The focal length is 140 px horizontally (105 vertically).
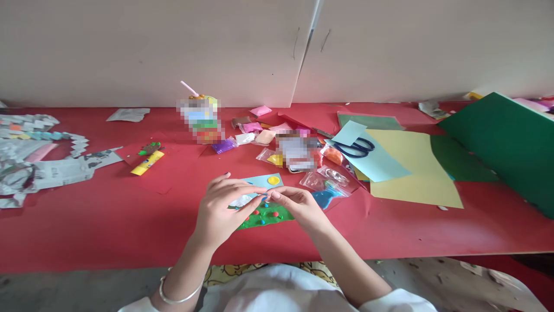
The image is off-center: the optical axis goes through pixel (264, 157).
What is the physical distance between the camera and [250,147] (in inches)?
17.28

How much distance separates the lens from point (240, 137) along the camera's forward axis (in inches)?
17.55

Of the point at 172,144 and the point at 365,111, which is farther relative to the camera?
the point at 365,111

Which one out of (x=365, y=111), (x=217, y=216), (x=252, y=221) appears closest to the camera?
(x=217, y=216)

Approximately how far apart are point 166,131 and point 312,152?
49.6 centimetres

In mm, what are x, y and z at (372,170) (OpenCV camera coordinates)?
(291, 46, 376)

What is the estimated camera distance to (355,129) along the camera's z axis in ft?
1.525

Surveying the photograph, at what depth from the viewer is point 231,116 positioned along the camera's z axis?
515 millimetres

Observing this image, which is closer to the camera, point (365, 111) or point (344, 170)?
point (344, 170)

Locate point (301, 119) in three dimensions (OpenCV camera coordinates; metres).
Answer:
(0.138, -0.183, 0.510)

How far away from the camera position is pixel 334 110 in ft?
1.765

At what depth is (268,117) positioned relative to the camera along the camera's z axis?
51.8cm

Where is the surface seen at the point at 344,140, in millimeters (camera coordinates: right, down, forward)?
(249, -70, 434)

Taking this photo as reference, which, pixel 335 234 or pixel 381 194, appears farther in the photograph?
pixel 381 194

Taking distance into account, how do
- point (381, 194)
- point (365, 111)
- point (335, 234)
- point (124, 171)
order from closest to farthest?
point (335, 234) < point (381, 194) < point (124, 171) < point (365, 111)

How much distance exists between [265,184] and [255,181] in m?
0.029

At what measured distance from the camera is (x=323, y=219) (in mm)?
221

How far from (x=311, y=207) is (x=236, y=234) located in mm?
190

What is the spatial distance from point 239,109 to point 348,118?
39.9cm

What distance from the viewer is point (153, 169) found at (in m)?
0.398

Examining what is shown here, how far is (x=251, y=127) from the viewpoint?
46.1cm

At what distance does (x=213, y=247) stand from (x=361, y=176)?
380 millimetres

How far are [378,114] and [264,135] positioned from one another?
17.75 inches
